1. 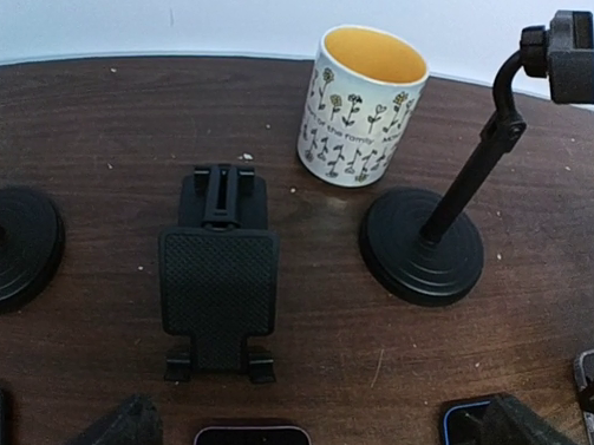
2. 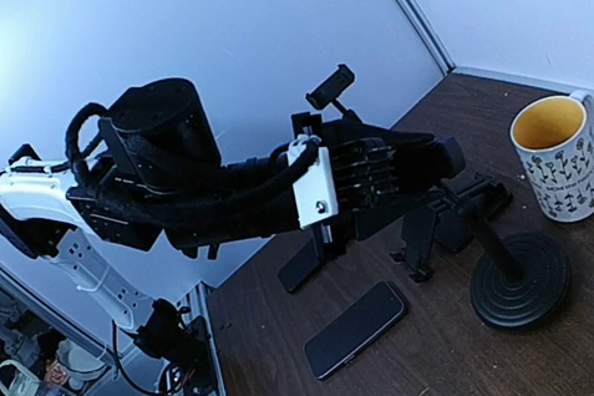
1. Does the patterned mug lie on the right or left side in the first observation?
right
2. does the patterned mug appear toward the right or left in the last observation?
right
